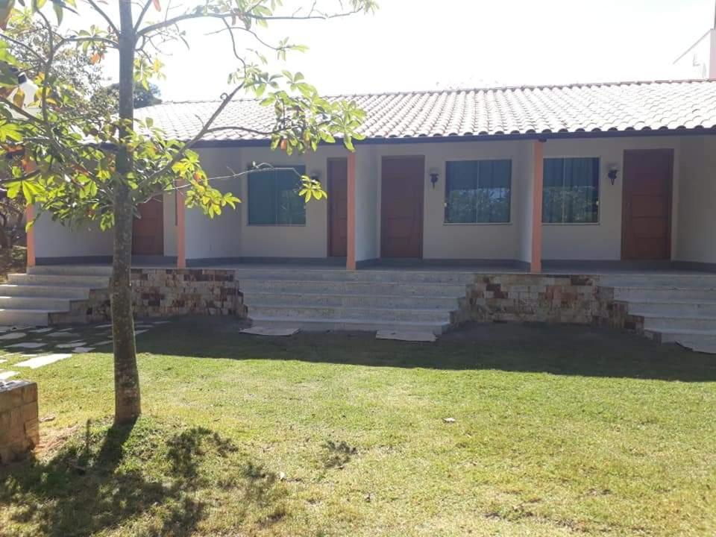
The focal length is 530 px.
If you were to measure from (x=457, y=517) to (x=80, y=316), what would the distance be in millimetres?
8539

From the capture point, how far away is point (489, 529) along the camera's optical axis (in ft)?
8.93

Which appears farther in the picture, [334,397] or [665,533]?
[334,397]

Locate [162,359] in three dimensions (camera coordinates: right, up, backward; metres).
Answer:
(-2.38, -1.11, -6.49)

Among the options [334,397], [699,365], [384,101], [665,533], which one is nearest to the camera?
[665,533]

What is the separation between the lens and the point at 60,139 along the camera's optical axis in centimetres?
328

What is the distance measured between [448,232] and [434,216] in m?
0.46

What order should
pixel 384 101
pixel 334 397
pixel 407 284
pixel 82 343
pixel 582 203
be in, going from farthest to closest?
pixel 384 101, pixel 582 203, pixel 407 284, pixel 82 343, pixel 334 397

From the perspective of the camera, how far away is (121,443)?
365cm

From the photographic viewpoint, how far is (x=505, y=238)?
11.3 m

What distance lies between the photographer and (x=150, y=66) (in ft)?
14.8

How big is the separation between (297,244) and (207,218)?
2.19 meters

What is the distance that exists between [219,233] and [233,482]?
878 centimetres

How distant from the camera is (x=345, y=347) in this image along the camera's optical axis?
23.3ft

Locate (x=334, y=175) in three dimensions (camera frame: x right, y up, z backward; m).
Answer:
(-0.53, 2.08, -11.91)

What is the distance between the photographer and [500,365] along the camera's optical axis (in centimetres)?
611

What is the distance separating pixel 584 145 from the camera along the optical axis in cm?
1080

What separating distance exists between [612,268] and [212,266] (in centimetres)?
798

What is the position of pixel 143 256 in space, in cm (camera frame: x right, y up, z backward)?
(-512, 28, -1268)

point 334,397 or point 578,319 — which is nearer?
point 334,397

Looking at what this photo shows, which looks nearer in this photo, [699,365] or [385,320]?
[699,365]

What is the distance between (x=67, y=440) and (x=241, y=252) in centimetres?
876

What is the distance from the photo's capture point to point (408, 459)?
140 inches
